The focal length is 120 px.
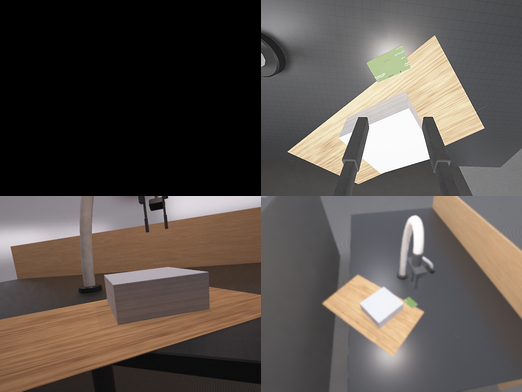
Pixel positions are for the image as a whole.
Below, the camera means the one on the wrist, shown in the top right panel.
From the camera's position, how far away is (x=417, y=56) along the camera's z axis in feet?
0.856

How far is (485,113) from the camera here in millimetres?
358

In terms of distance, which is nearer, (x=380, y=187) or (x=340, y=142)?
(x=340, y=142)

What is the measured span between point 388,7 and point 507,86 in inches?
13.63

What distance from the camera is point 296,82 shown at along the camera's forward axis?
0.946 ft

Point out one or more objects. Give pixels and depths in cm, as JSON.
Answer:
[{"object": "box", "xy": [390, 134], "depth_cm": 28.5}, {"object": "card", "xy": [389, 64], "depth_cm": 26.8}]

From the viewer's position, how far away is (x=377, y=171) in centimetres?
52.2

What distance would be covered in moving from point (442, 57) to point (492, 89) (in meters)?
0.174

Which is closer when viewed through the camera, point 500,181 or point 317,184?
point 317,184

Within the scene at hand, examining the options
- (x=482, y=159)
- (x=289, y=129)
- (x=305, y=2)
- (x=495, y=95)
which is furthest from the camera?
(x=482, y=159)

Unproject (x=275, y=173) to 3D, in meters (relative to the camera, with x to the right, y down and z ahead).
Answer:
(-0.658, 0.431, 0.679)

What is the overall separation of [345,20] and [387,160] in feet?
1.161

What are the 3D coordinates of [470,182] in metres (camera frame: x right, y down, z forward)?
(1.296, 1.376, 1.948)

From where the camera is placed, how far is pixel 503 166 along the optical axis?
1699 mm

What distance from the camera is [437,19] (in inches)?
8.92

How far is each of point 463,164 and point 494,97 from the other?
34.0cm

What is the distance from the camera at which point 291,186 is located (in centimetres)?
63.6

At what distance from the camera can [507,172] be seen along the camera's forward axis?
1.792 metres
